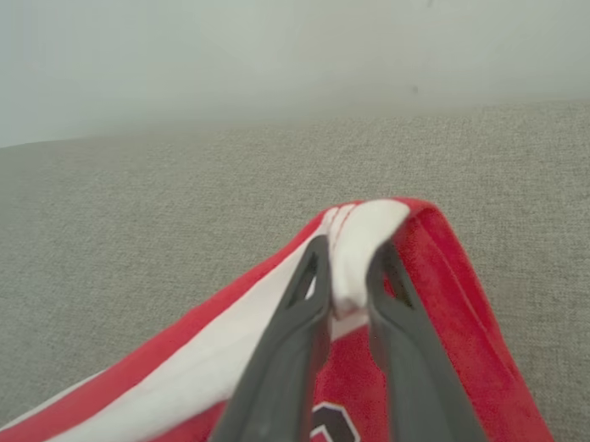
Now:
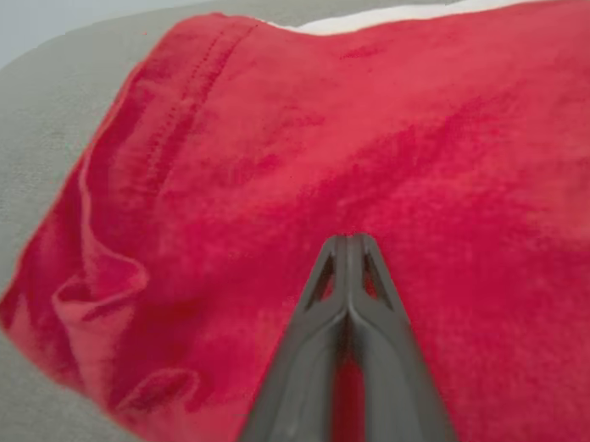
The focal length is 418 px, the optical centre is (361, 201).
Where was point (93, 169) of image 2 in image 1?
moved
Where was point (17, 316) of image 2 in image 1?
moved
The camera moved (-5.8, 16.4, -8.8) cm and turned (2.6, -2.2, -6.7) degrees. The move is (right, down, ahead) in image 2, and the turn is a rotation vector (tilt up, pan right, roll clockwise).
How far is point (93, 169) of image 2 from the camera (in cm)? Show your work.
Same point in image 1: it moved, so can't triangulate
Depth by eye ≈ 11.6 cm
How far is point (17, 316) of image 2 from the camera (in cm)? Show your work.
Same point in image 1: it moved, so can't triangulate
Depth by eye ≈ 11.1 cm
